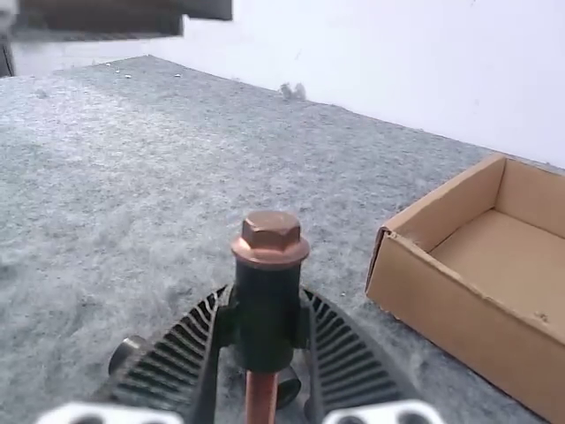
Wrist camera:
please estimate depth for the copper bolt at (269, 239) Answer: around 105 mm
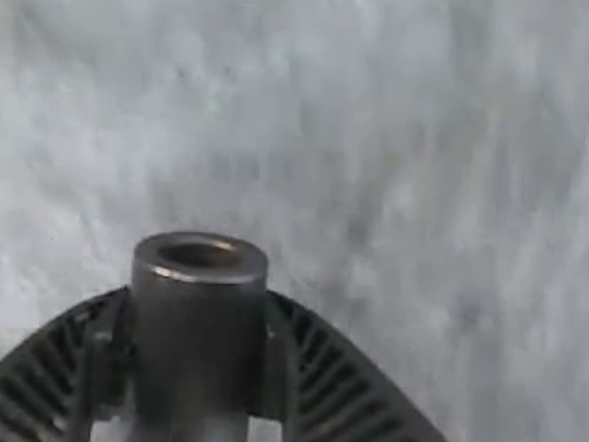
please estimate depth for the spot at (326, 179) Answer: around 141 mm
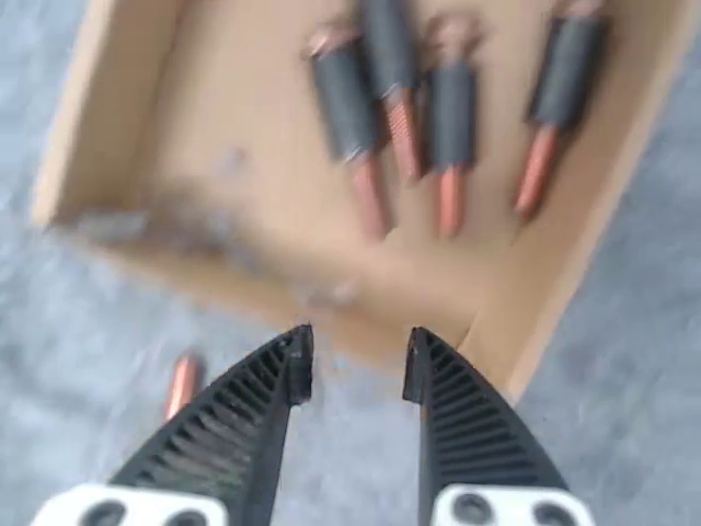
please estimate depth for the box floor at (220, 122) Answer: around 190 mm
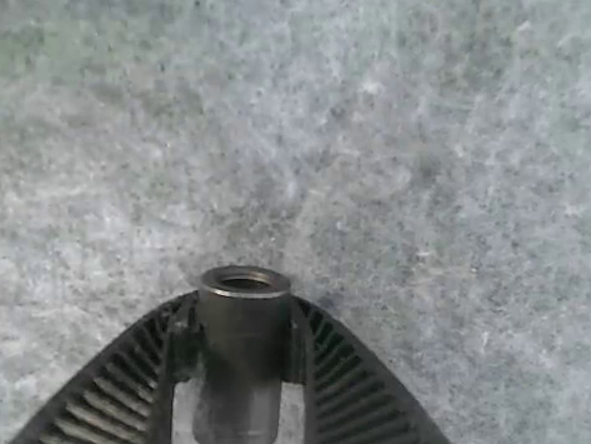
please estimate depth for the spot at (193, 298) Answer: around 125 mm
